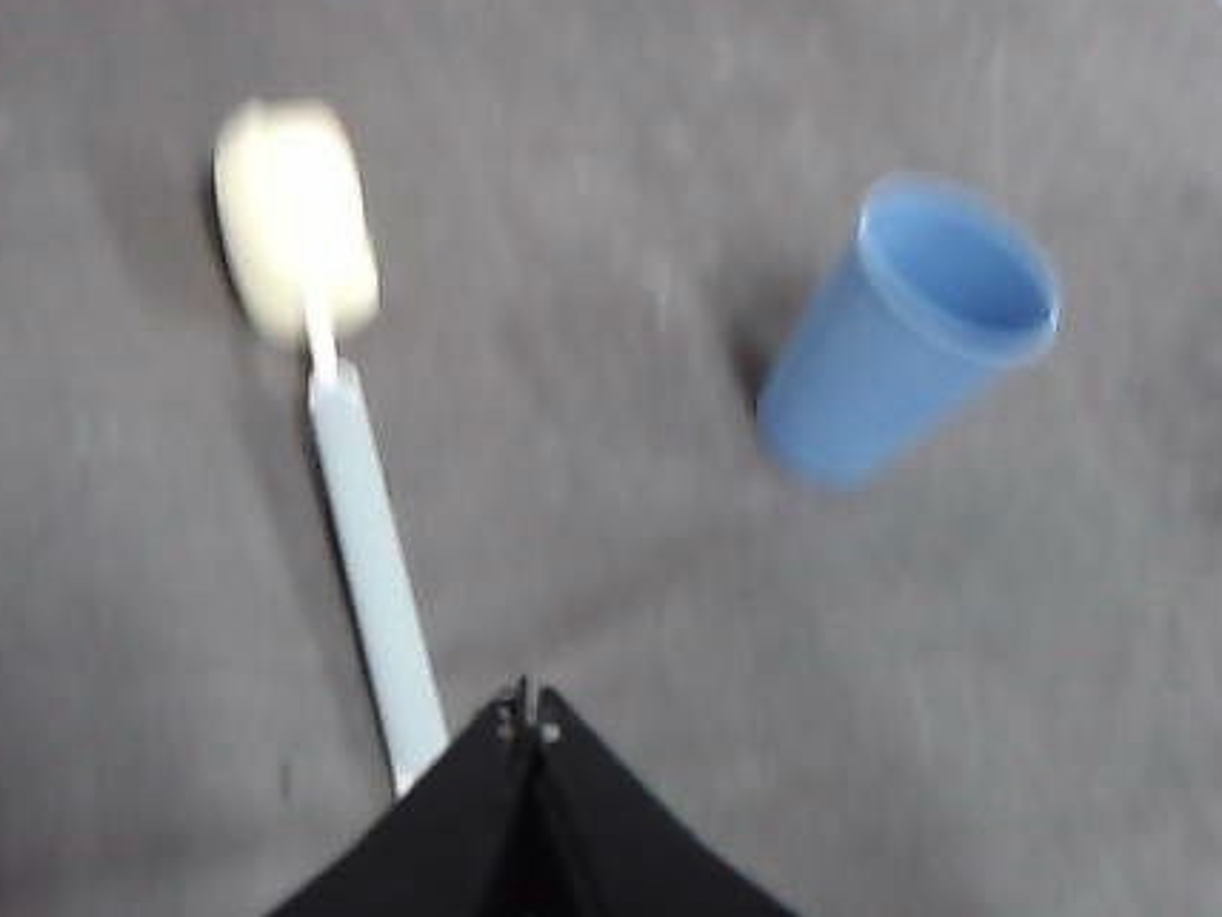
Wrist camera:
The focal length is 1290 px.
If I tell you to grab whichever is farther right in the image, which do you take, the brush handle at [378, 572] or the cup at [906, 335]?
the cup
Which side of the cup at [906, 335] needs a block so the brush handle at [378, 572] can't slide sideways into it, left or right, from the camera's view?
left
